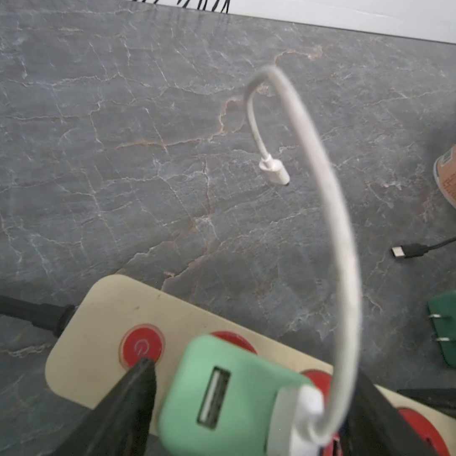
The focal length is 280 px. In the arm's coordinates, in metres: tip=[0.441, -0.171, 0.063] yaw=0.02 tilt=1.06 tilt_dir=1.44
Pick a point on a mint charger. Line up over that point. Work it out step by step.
Mint charger: pixel (220, 370)
Going straight down, the gripper lands at: (246, 366)
Error right in the image ≈ -0.013 m
Error up in the image ≈ -0.003 m
Image right, in the arm's axes = (cos(yaw), sin(yaw)) = (cos(0.02), sin(0.02)) = (1.000, 0.020)
Image up, in the arm's axes = (-sin(yaw), cos(yaw)) = (-0.020, 1.000)
Move = error right × image right + error up × image up = -0.013 × (1.000, 0.020) + (-0.003) × (-0.020, 1.000) = (-0.013, -0.003) m
Target = tip + move = (0.441, -0.171) + (-0.013, -0.003) = (0.428, -0.174) m
Length of the move = √((-0.013)² + (-0.003)²) = 0.013 m
Lined up to begin with (within 0.02 m)? 0.013 < 0.02, so yes
